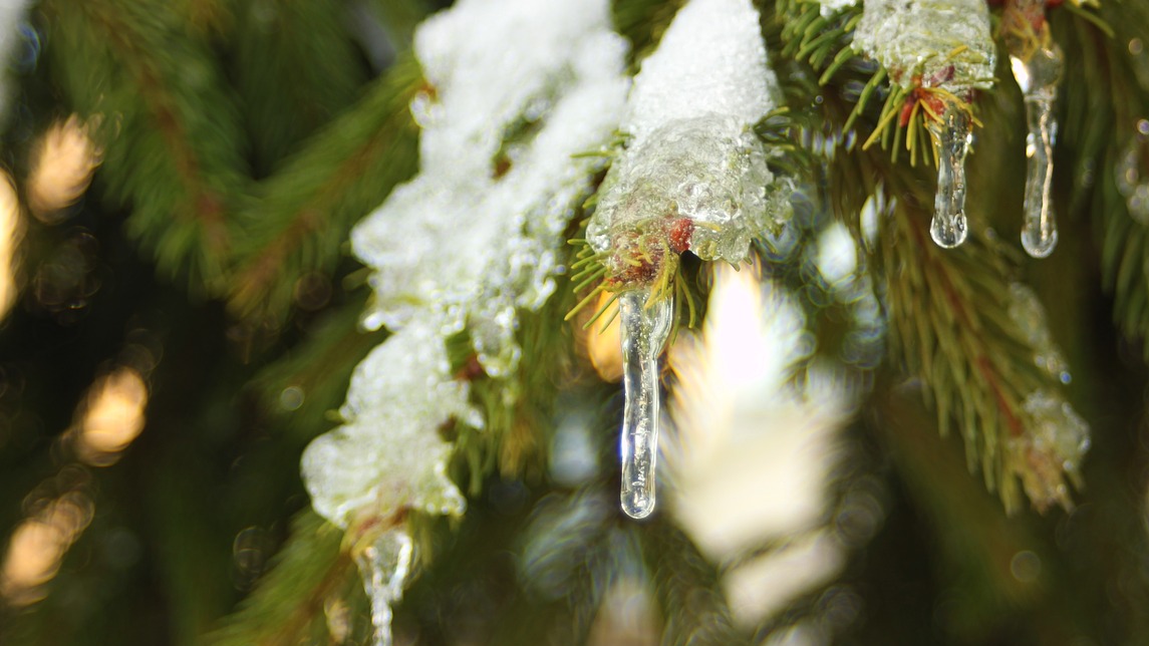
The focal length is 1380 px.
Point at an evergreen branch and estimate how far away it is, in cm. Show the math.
Location: (964, 338)
Edges: (854, 150), (1063, 505)
Size in pixels = sqrt((1063 - 854)^2 + (505 - 150)^2) = 412 px
Physical size: about 8.5 cm
Distance = focal length * physical size / size in pixels = 1380 * 8.5 / 412 = 28.5 cm
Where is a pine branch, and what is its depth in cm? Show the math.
Location: (326, 193)
Edges: (234, 309), (421, 74)
Size in pixels = sqrt((421 - 234)^2 + (309 - 74)^2) = 300 px
Physical size: about 7.3 cm
Distance = focal length * physical size / size in pixels = 1380 * 7.3 / 300 = 33.6 cm
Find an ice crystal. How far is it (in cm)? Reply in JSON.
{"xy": [383, 599], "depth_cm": 29.0}
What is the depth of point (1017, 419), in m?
0.283
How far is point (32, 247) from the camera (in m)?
0.445
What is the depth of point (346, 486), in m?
0.279
